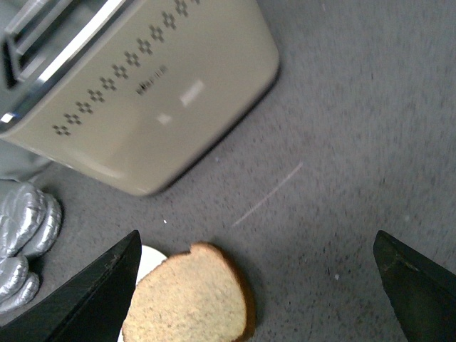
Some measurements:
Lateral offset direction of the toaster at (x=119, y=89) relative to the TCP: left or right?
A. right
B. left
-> B.
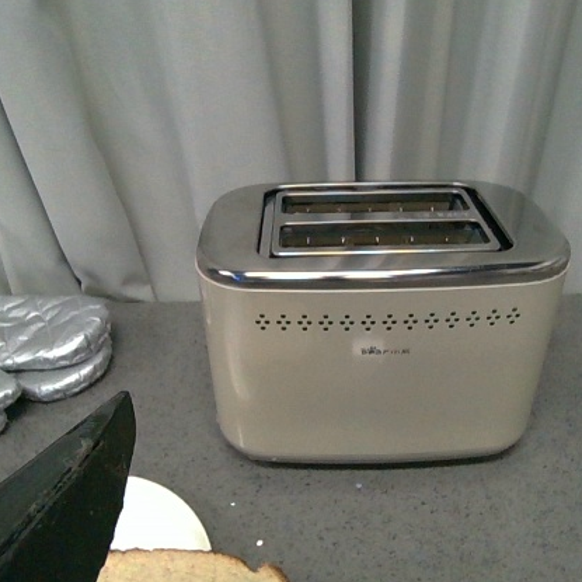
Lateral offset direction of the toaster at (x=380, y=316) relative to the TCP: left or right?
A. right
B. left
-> A.
